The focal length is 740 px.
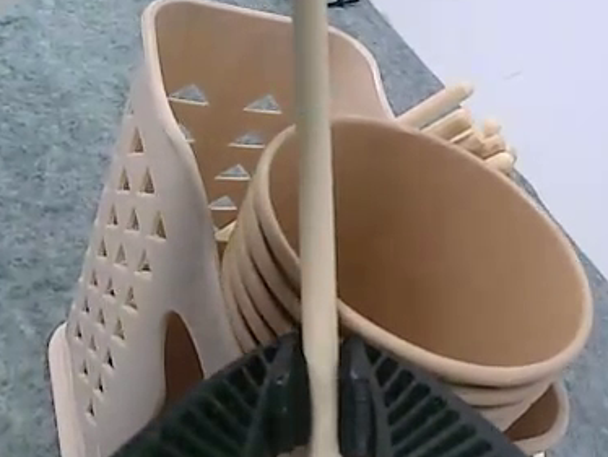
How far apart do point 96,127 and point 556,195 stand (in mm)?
405

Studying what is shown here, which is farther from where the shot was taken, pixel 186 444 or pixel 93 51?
pixel 93 51

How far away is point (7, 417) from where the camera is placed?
32.7 cm

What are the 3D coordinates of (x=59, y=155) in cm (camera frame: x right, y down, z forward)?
(-14.0, -4.2, 43.7)

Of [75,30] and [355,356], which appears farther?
[75,30]

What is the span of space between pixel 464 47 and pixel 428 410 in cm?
65.8

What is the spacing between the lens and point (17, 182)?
411 millimetres

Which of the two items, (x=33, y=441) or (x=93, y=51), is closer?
(x=33, y=441)

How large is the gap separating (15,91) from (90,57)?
0.066 meters

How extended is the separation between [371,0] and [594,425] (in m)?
0.522

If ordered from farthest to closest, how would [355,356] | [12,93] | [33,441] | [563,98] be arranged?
[563,98]
[12,93]
[33,441]
[355,356]

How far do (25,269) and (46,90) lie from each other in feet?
0.455

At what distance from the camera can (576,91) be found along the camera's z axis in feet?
2.055

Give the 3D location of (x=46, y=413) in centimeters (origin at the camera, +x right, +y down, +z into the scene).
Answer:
(-11.2, 8.1, 33.6)

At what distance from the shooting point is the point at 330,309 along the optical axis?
13.2cm

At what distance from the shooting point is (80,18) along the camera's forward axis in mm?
527

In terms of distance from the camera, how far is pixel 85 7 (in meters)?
0.538

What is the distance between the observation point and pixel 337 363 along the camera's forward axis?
0.130 m

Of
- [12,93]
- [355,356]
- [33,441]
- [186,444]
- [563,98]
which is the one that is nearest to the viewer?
[186,444]

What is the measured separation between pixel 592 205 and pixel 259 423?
1.909 ft

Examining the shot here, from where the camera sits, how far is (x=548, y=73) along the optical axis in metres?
0.646

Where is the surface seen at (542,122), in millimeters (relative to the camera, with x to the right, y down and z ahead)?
(217, -96, 657)

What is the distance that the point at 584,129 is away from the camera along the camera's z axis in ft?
2.049
